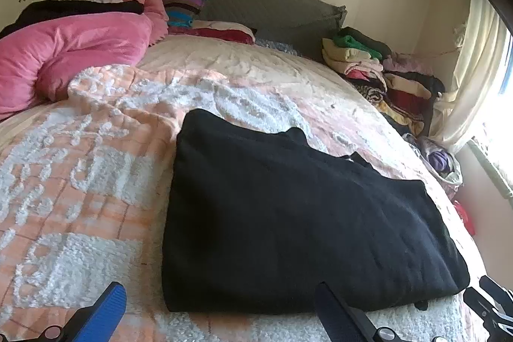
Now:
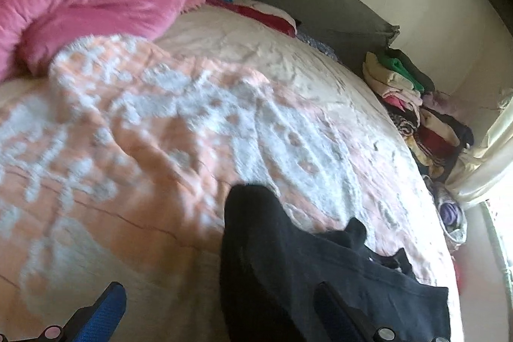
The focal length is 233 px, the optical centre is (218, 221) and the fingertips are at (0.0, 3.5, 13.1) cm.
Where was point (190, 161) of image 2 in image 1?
[170, 115]
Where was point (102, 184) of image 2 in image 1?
[119, 130]
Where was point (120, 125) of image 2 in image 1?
[124, 109]
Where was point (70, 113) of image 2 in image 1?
[91, 106]
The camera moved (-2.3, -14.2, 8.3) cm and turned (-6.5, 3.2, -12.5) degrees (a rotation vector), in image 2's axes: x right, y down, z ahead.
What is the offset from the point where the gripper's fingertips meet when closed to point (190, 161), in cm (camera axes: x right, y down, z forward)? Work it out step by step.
Same point in image 1: (170, 115)
Lens distortion: too large to triangulate
Depth ≈ 19.3 cm
Right of the camera ≈ -2.4 cm
Down from the camera ≈ -5.1 cm
From the fingertips = (right, down, depth) - fingertips = (-2.4, -5.1, 19.3) - (0.0, 3.5, 13.1) = (-2.4, -8.6, 6.2) cm
Between the fingers? no
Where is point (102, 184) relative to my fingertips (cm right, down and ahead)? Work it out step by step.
Same point in image 1: (119, 130)
Lens distortion: too large to triangulate
Depth ≈ 15.6 cm
Right of the camera ≈ -8.7 cm
Down from the camera ≈ -2.8 cm
From the fingertips = (right, down, depth) - fingertips = (-8.7, -2.8, 15.6) - (0.0, 3.5, 13.1) = (-8.7, -6.3, 2.5) cm
Between the fingers? no
